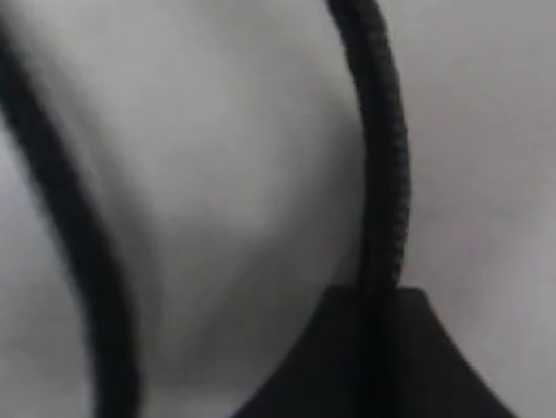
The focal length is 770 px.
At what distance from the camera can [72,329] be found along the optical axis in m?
0.121

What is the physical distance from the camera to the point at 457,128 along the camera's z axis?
115 mm

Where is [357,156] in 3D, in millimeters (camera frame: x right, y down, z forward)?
(12, -8, 116)

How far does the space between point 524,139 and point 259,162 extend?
0.041 meters

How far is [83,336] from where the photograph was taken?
122 mm

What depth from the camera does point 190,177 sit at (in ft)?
0.379

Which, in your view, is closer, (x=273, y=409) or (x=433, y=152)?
(x=273, y=409)

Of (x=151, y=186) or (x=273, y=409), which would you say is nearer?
(x=273, y=409)

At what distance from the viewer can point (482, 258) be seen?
122mm

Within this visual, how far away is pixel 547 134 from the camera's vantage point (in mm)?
116

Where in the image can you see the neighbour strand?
(42, 167)

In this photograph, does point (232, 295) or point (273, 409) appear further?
point (232, 295)

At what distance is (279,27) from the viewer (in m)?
0.110

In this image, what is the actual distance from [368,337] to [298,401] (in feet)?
0.080

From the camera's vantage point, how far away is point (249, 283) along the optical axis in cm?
12.1

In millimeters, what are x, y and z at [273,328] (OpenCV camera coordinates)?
(-1, 19, 123)

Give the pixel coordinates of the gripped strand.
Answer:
(379, 120)

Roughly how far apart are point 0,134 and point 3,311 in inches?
1.04

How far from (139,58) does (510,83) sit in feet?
0.181
